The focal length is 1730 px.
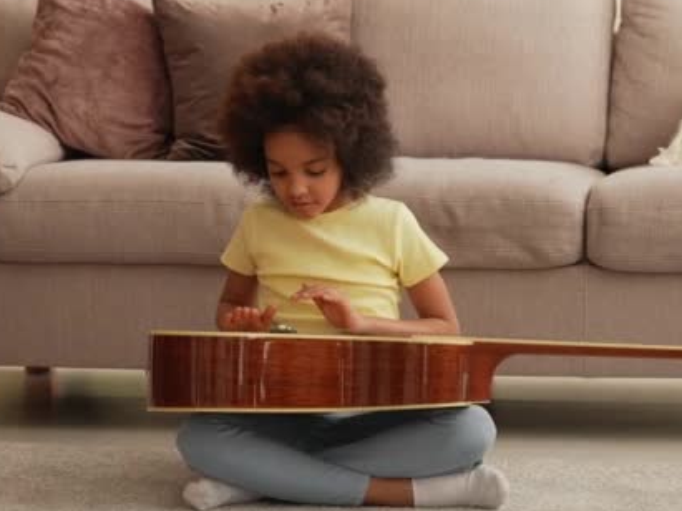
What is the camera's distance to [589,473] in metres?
2.78

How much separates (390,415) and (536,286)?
0.79 meters

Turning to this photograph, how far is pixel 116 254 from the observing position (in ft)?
10.9

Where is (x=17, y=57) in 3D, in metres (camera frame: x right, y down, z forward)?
(-0.77, -0.47, 4.16)

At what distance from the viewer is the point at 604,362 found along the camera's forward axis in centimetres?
324

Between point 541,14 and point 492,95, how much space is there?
0.23 m

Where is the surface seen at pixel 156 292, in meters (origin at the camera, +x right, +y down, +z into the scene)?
(-0.35, 0.07, 3.34)

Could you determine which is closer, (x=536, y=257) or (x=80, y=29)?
(x=536, y=257)

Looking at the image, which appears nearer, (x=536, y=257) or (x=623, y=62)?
(x=536, y=257)

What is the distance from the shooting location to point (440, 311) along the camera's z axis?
2.56 meters

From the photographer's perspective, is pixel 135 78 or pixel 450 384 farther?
pixel 135 78

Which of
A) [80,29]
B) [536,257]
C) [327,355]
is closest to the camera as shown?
[327,355]

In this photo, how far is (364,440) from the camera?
99.3 inches

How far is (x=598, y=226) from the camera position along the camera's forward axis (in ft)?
10.6

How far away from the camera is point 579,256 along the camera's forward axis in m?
3.26

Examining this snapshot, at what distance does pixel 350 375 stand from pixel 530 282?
1.01 m

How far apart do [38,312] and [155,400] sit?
3.47 feet

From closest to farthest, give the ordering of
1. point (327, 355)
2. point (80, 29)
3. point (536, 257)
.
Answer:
point (327, 355), point (536, 257), point (80, 29)

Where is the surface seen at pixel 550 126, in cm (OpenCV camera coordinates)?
(48, -29, 393)

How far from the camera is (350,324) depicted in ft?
7.76

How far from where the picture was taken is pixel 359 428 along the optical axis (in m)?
2.57

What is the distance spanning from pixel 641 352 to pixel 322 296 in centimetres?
44

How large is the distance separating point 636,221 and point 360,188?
84 cm
